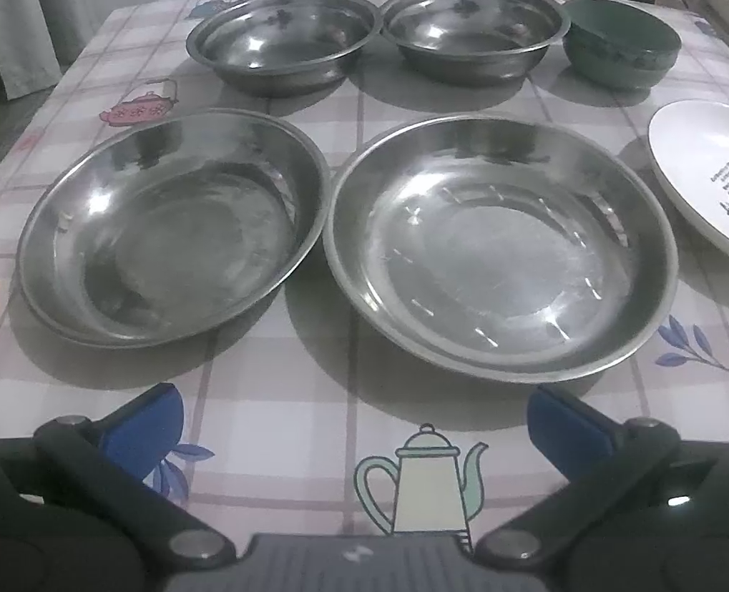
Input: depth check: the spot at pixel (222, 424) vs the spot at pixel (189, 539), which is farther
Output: spot at pixel (222, 424)
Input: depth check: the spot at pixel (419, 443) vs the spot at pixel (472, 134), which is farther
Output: spot at pixel (472, 134)
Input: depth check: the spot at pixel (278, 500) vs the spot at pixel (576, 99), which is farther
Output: spot at pixel (576, 99)
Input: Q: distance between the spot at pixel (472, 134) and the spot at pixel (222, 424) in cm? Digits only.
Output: 23.8
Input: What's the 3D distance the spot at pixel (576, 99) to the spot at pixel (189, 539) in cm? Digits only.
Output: 45.1
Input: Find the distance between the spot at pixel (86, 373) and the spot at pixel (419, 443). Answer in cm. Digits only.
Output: 18.0
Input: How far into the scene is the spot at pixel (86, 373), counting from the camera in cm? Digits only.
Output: 26.2
